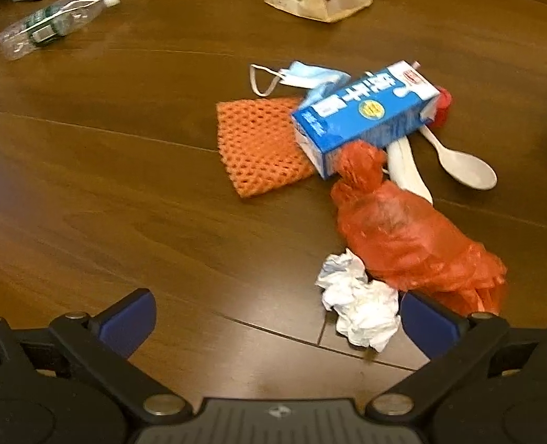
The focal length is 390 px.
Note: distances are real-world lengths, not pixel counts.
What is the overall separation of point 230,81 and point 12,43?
445 millimetres

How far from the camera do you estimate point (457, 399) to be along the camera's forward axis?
2.36 inches

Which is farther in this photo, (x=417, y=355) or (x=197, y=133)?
(x=197, y=133)

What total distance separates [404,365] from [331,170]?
161 mm

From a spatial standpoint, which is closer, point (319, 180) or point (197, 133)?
point (319, 180)

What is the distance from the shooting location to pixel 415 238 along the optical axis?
237 millimetres

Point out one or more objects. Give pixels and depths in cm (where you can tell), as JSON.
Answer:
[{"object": "blue milk carton", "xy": [363, 117], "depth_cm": 29.4}, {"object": "crumpled white tissue", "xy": [360, 300], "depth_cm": 25.7}, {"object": "orange net", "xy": [258, 144]}, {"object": "clear bottle", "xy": [54, 23]}, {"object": "red plastic bag", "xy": [410, 238], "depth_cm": 23.8}, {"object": "blue face mask", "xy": [310, 76], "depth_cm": 34.8}]

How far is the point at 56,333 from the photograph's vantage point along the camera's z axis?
82 mm

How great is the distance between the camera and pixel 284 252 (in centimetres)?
31.0

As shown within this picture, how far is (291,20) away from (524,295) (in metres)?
0.423

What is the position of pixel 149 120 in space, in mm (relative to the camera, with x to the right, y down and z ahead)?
(-137, -111, 407)

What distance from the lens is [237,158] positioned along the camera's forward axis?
1.081ft

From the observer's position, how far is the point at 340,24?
44.8 cm

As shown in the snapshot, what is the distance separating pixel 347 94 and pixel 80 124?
1.048ft

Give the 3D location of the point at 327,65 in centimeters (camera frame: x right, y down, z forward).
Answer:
(6.1, -17.6, 41.2)

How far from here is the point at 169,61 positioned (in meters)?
0.457

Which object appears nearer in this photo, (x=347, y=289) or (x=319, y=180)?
(x=347, y=289)

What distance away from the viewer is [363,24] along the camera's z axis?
0.445 metres
